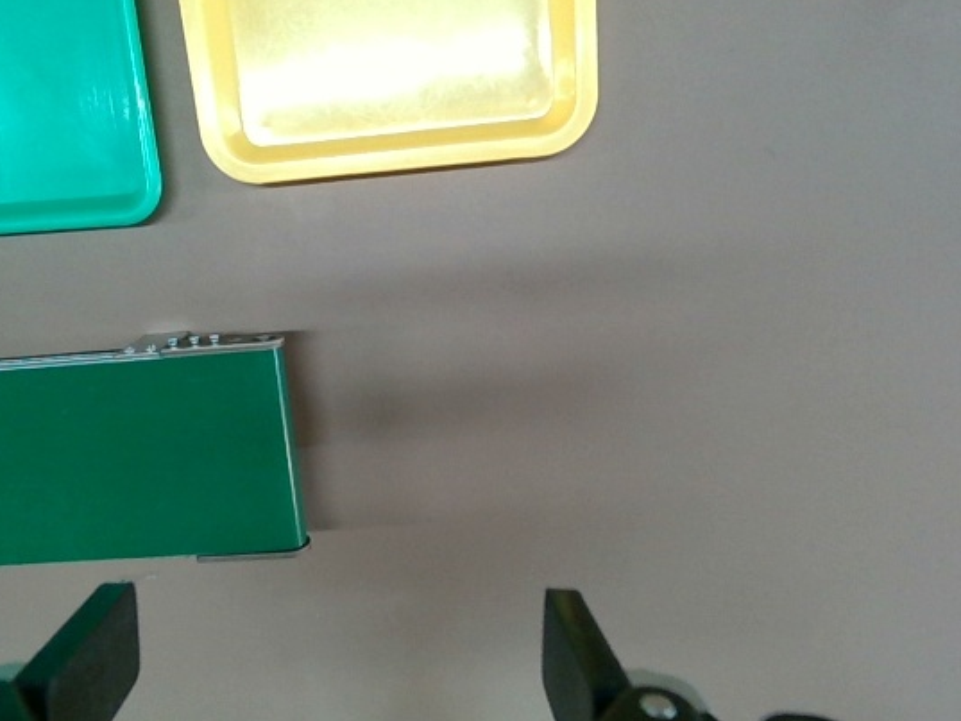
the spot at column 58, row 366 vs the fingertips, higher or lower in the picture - Higher.
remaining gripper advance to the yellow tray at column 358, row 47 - 33.7 cm.
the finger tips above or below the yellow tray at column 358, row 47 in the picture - Below.
